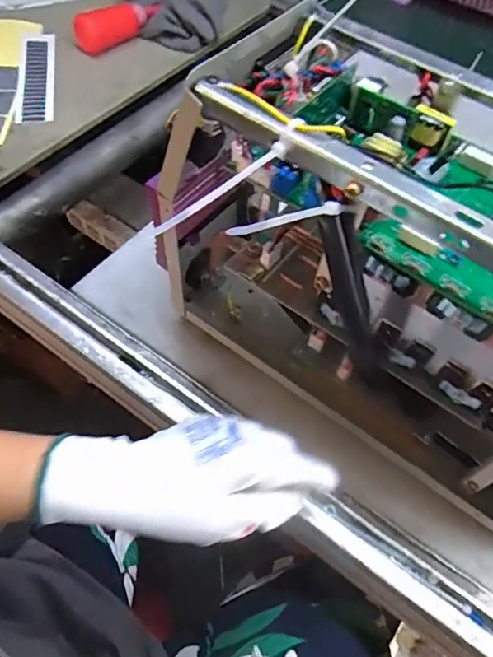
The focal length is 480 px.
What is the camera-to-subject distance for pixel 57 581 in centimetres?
43.6

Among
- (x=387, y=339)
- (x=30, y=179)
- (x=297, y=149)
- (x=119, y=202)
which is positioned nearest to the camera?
(x=297, y=149)

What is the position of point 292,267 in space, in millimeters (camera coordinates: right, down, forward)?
(37, -49, 388)

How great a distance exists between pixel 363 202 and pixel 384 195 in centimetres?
1.2

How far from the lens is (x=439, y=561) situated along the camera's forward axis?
36.9cm

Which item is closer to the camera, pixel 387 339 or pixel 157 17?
pixel 387 339

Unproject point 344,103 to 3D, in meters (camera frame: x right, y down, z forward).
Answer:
(0.066, -0.152, 0.327)

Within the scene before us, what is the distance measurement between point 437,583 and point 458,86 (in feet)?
1.13

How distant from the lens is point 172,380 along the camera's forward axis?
43.3cm

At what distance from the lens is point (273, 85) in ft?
0.91

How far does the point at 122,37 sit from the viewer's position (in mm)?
708

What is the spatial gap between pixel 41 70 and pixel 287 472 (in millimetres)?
654

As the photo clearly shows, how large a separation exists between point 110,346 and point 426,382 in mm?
277

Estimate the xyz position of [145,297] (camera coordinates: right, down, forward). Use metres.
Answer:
(-0.100, -0.031, 0.482)

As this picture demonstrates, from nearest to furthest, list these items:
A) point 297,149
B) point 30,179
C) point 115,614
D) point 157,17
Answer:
point 297,149 → point 115,614 → point 30,179 → point 157,17

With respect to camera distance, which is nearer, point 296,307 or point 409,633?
point 296,307

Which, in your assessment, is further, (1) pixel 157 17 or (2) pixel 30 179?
(1) pixel 157 17

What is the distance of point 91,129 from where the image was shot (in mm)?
612

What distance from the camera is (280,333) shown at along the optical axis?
1.436ft

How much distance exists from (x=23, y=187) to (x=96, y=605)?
446mm

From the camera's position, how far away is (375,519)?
38.0cm

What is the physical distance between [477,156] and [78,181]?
1.478 feet

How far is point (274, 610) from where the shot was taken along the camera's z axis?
1.418ft
